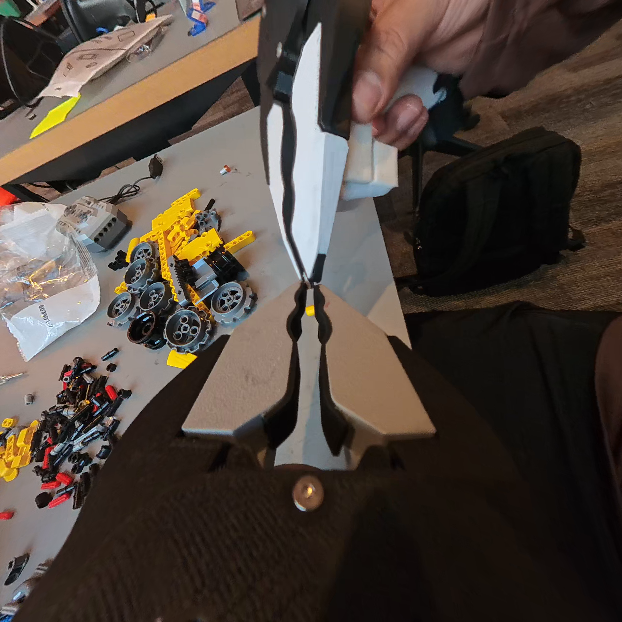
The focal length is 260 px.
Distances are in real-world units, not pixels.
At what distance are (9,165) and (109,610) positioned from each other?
2.247ft

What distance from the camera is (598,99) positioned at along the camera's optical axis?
3.227ft

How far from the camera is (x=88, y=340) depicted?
27.3cm

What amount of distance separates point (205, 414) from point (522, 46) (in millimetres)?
236

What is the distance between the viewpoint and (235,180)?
12.46 inches

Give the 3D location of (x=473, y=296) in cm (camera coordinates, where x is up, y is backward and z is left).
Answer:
(4.7, -82.8, -51.7)

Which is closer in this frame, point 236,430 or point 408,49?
point 236,430

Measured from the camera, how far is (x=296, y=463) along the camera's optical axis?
0.16 m

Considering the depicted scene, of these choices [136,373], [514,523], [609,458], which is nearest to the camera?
[514,523]

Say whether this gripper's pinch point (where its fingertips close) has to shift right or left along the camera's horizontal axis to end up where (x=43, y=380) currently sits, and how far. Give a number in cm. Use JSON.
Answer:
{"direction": "left", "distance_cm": 27.5}

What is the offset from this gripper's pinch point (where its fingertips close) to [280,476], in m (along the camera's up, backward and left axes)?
(-0.048, 0.100, 0.006)

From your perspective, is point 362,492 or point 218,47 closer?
point 362,492

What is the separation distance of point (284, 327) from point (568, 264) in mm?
1041

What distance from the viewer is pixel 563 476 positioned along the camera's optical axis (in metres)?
0.18

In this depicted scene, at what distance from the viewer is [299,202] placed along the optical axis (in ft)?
0.41

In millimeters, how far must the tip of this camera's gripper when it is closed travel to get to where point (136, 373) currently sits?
187

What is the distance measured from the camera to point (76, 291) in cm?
29.1

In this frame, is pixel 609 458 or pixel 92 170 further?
pixel 92 170

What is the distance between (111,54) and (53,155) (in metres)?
0.18

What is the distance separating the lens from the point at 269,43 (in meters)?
0.14

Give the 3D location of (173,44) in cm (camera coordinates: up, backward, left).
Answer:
(38.0, -37.3, 19.7)

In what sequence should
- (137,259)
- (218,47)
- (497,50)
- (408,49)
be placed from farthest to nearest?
(218,47), (137,259), (497,50), (408,49)

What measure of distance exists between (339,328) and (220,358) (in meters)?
0.04

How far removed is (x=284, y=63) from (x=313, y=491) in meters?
0.18

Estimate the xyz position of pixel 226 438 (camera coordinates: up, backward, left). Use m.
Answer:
(-0.031, -0.063, 0.020)

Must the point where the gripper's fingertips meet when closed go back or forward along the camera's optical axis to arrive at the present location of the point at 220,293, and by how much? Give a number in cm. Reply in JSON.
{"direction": "forward", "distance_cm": 7.2}

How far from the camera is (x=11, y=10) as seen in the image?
90.05 inches
